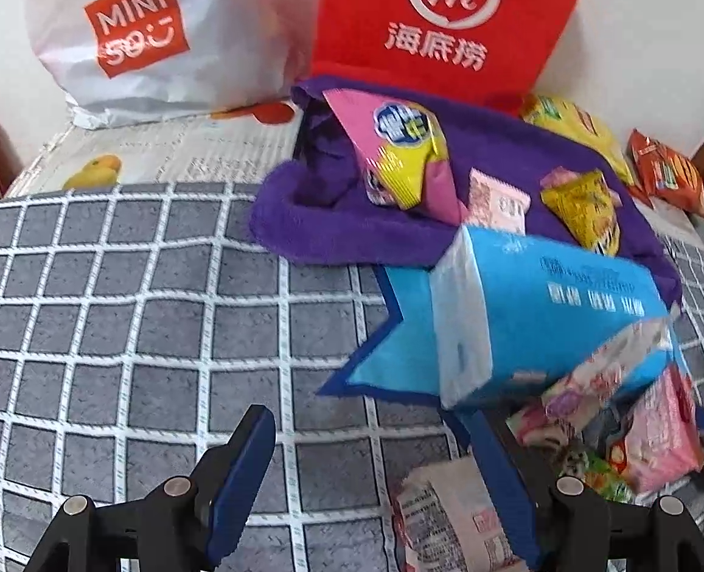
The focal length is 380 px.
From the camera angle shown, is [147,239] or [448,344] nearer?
[448,344]

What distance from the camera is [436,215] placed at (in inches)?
9.99

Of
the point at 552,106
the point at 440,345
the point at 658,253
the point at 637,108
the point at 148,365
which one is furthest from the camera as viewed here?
the point at 637,108

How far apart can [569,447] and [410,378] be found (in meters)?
0.099

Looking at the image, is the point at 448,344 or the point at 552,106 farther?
the point at 552,106

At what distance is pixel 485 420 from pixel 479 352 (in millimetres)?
62

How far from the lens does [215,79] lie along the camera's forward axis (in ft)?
0.942

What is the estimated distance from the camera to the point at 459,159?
324 mm

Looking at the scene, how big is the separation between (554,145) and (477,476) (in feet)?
1.171

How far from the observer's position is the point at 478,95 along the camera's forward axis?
332mm

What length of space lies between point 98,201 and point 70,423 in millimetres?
153

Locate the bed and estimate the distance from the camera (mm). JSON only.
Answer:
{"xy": [75, 319], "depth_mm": 177}

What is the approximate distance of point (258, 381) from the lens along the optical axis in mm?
178

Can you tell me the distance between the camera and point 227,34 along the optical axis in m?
0.253

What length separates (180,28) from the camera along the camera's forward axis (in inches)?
9.07

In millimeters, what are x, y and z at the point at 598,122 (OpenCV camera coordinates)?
(335, -237, 401)

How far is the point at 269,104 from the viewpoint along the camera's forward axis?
1.127 ft

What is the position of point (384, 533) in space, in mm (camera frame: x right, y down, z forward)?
(14, 111, 143)
